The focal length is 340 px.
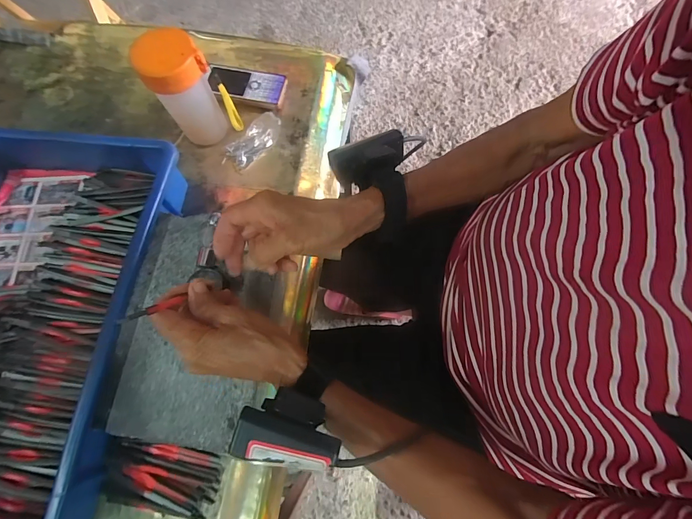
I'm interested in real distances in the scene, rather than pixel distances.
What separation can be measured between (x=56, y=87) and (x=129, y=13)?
3.600ft

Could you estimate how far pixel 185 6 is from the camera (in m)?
1.33

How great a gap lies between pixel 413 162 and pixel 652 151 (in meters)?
0.96

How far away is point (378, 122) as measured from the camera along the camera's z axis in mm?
1151

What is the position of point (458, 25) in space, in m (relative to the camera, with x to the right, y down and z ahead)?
(0.420, -0.876, 1.281)

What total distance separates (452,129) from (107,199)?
1020 millimetres

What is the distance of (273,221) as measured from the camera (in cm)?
28.0

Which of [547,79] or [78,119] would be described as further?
[547,79]

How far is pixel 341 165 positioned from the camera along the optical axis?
30.8cm

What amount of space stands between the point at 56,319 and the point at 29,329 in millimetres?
25

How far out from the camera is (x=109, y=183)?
43.9cm

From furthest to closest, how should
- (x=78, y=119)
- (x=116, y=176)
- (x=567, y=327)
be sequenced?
(x=78, y=119), (x=116, y=176), (x=567, y=327)

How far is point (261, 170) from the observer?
18.67 inches

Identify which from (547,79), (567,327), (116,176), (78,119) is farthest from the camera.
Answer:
(547,79)

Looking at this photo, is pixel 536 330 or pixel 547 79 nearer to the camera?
pixel 536 330

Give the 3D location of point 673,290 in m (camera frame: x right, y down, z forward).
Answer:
(0.149, 0.014, 0.156)

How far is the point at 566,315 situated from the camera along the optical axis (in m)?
0.22

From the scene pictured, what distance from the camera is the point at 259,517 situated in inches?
14.18

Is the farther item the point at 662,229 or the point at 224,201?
the point at 224,201

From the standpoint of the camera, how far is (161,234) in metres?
0.39

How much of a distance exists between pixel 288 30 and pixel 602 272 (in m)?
1.44

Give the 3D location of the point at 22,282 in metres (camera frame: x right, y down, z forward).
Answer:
(-0.396, 0.028, 0.419)

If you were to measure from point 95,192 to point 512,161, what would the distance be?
46.6cm
